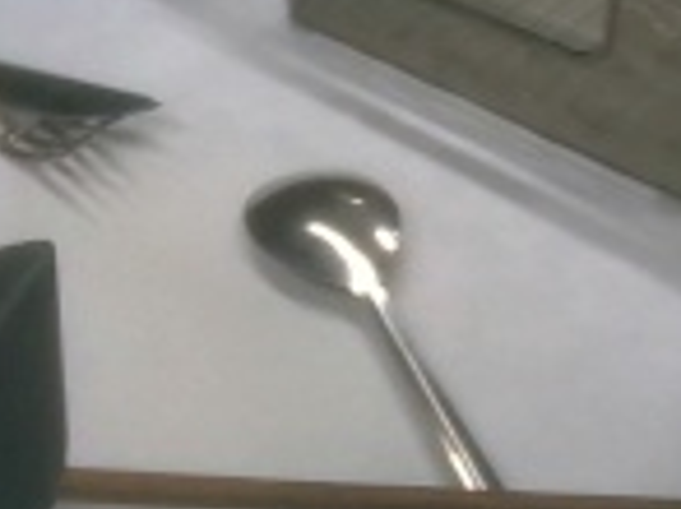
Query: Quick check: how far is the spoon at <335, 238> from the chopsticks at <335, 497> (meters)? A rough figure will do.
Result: 0.08 meters
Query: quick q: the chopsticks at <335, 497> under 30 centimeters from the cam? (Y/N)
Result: Y
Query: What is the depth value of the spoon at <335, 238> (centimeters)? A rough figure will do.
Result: 25 centimeters
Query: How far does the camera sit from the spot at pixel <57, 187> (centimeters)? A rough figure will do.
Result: 27 centimeters
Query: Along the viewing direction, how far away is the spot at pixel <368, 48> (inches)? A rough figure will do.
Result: 12 inches
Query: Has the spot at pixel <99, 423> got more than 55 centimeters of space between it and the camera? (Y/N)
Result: N
